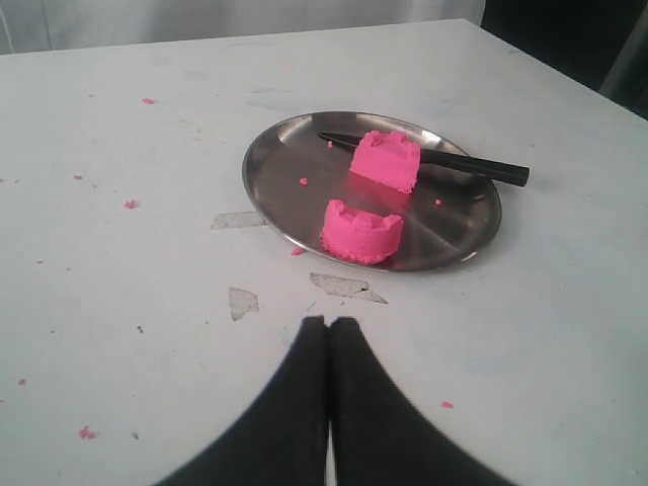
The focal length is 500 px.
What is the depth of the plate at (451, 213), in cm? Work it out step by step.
Physical size ≈ 25.5 cm
Opposite edges: (243, 173), (500, 209)
Size in pixels = √((500 − 243)² + (209 − 173)²) = 260 px
Depth = focal length × physical size ÷ size in pixels = 500 × 25.5 ÷ 260 = 49.0 cm
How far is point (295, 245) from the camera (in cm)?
43.7
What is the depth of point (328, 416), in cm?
9.0
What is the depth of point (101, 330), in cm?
34.0
